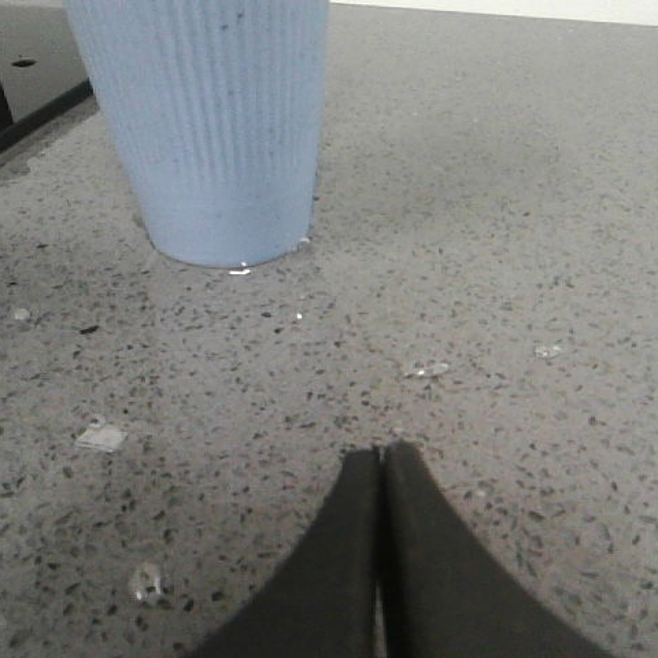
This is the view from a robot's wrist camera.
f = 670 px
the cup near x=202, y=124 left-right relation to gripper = left
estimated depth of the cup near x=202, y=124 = 185 millimetres
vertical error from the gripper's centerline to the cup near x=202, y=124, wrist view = up 55 millimetres
